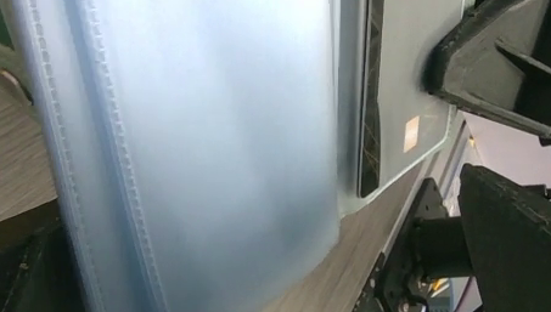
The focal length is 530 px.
Is distance camera to point column 510, row 72 smaller than 300 mm? Return a boolean. true
How far is point column 4, row 306 from me, looking through this camera (millimeters)? Leave out the unit. 82
Find the distance between point column 309, row 1 and the camera. [millimeters] Leave out the unit. 99
Camera-to-point column 537, row 247 range (millimeters)? Leave out the unit. 95
Measure point column 510, row 72 to point column 537, row 247, straight line. [millimeters] Leave out the unit. 112
How far into the scene is point column 94, row 11, counting from the camera (millimeters)? Leave out the unit. 69
